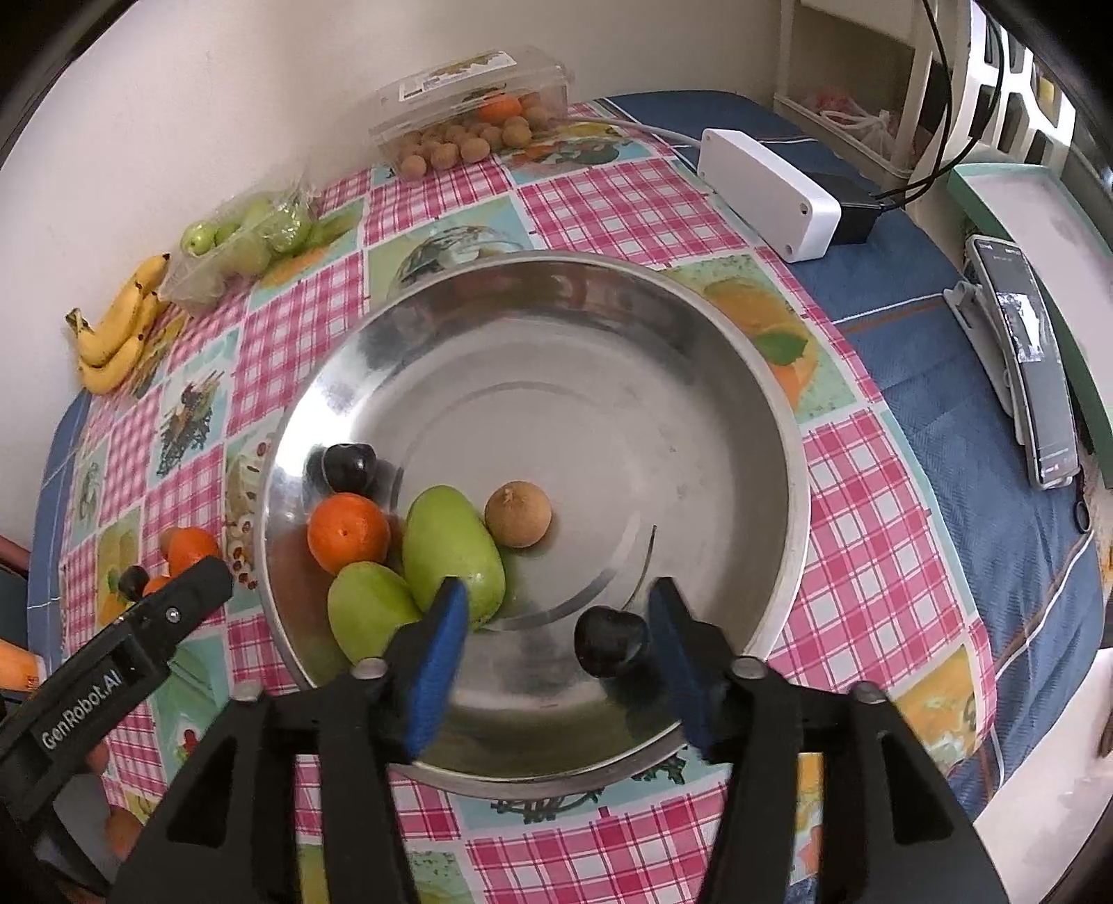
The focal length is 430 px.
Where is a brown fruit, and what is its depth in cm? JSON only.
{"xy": [515, 513], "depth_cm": 15.8}
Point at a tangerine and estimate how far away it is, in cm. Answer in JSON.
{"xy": [349, 528], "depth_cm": 15.9}
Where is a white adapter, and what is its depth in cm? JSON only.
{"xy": [786, 208], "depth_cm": 18.9}
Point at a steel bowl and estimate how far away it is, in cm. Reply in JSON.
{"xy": [589, 377], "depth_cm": 19.8}
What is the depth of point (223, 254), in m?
0.26
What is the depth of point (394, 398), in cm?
21.0
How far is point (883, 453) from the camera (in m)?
0.16
